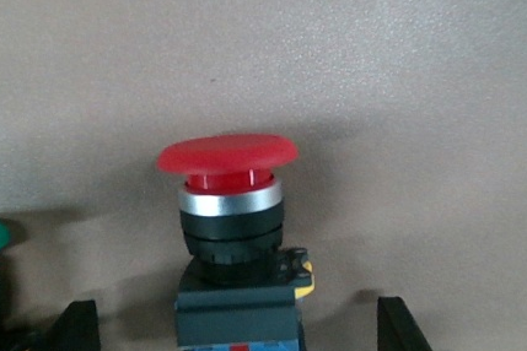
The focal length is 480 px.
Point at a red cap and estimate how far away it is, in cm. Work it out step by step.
Location: (226, 163)
Endpoints: (160, 168), (290, 161)
Span in the image = sqrt((290 - 160)**2 + (168 - 161)**2) = 130 px
Actual span ~ 3.7 cm
Depth = focal length * actual span / span in the image = 480 * 3.7 / 130 = 13.7 cm
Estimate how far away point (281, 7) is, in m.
0.150
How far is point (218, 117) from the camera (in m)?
0.153
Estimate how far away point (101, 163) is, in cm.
15.4
